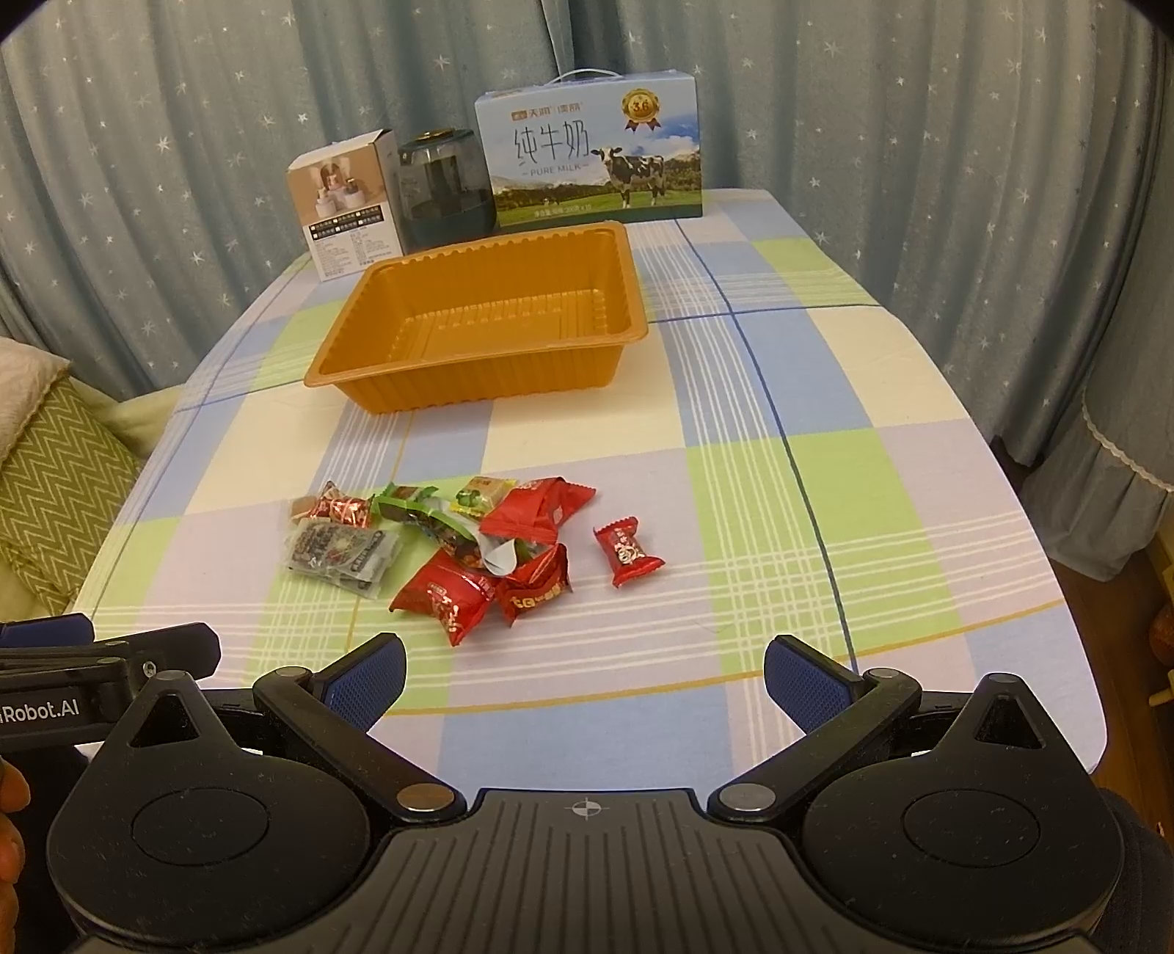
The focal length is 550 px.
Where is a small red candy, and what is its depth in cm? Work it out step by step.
Pixel: (629, 561)
Endpoints: (615, 522), (639, 576)
Size in pixels = sqrt((639 - 615)^2 + (576 - 522)^2) = 59 px
Actual size ≈ 3.5 cm
Distance = focal length * actual size / size in pixels = 550 * 3.5 / 59 = 32.6 cm
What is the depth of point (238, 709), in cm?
7.4
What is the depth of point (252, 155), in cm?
69.1
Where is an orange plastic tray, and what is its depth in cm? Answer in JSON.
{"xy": [527, 312], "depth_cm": 52.1}
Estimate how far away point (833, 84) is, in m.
0.627
